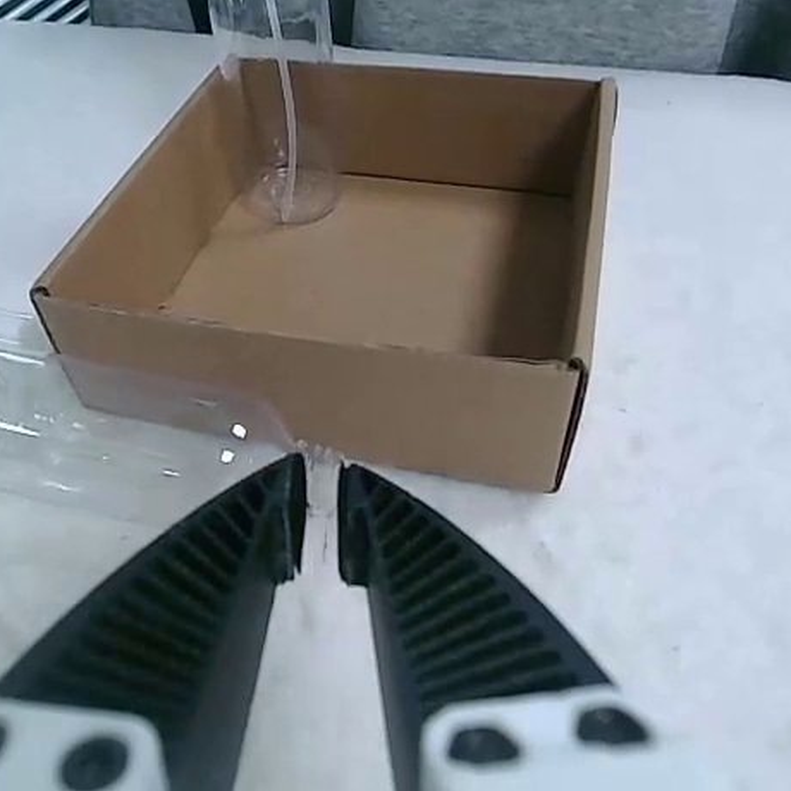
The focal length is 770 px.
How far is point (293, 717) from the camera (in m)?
0.204
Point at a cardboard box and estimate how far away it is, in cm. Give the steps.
Position in the image: (305, 386)
Edge pixels: (72, 238), (596, 288)
Span in pixels = sqrt((596 - 72)**2 + (288 - 238)**2) = 526 px
True span ~ 16.9 cm
Depth = focal length * true span / span in pixels = 770 * 16.9 / 526 = 24.7 cm
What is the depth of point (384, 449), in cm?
24.7
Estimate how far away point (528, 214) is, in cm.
35.5
